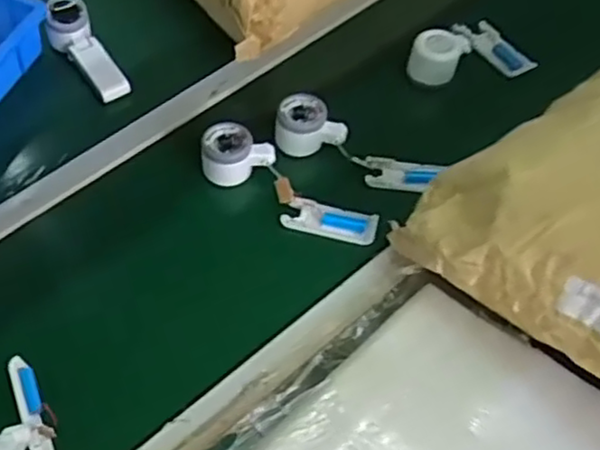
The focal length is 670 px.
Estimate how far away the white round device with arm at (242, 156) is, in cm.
77.5
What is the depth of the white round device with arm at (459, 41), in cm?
88.4
